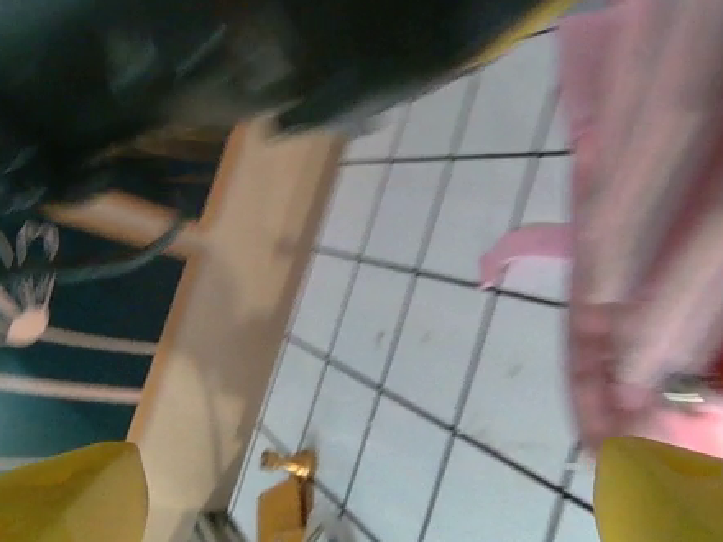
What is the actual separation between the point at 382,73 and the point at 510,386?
1.179 ft

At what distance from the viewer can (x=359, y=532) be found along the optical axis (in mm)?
507

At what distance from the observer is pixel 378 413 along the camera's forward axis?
0.531 metres

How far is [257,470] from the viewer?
0.684m

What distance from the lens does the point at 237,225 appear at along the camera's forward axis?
0.750 m

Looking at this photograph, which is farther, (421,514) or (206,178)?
(206,178)

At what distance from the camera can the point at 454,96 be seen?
56.5 cm

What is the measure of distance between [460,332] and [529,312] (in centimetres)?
6.6

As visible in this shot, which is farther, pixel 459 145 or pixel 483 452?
pixel 459 145

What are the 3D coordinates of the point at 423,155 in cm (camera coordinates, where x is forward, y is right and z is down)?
(58.0, 5.5, -10.4)

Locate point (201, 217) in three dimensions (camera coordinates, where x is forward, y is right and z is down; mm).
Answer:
(730, -181, -61)

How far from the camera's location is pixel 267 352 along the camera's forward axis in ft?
2.576

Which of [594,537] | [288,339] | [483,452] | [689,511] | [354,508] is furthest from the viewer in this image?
[288,339]

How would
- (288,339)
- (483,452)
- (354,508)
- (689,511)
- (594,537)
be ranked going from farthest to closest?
(288,339), (354,508), (483,452), (594,537), (689,511)

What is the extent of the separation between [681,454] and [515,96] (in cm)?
44.5

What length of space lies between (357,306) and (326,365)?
67mm

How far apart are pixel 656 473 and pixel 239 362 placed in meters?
0.724

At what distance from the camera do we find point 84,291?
26.94 inches

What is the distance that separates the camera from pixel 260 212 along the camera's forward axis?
76.0 cm

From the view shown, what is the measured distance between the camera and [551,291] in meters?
0.411

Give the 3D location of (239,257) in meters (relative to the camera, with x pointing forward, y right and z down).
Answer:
(0.756, -0.143, -0.017)

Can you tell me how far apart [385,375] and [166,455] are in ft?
1.141

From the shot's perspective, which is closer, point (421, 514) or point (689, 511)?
point (689, 511)
